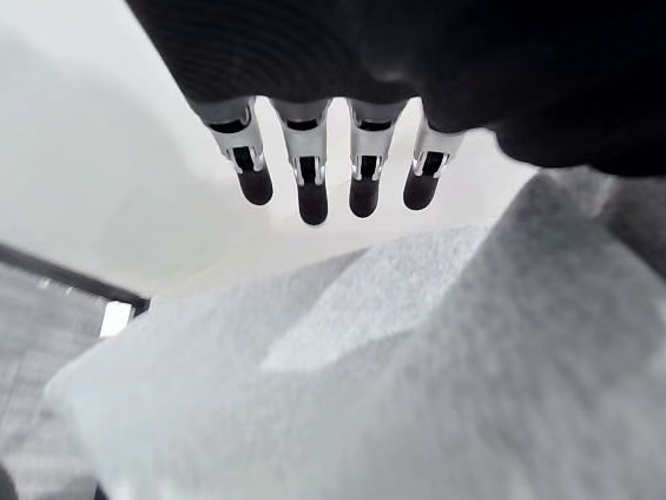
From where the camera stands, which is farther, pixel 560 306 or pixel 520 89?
pixel 560 306

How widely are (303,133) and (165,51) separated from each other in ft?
0.239

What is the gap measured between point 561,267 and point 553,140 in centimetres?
3.7

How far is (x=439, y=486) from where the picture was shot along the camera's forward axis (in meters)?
0.075

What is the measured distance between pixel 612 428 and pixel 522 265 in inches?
1.57

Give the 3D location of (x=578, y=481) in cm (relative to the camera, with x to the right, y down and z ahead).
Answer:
(4.4, 4.2, 6.6)

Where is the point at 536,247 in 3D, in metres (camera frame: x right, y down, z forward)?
(0.052, -0.001, 0.096)

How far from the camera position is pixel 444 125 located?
0.074 m

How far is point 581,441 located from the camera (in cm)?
6.8

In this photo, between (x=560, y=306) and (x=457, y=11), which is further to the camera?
(x=560, y=306)

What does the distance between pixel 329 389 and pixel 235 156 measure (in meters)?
0.093

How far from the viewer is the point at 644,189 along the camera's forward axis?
8.6 centimetres

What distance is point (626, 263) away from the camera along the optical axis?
8.9 cm

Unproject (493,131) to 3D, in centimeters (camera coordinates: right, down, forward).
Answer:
(3.1, -2.3, 7.3)

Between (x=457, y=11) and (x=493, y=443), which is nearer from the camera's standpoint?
(x=457, y=11)

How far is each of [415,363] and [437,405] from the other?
0.014m

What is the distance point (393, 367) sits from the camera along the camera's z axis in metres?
0.102

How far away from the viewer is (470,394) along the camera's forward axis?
0.268 feet

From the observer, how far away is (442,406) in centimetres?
8.3

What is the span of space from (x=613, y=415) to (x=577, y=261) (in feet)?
0.122

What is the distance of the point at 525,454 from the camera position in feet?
0.232
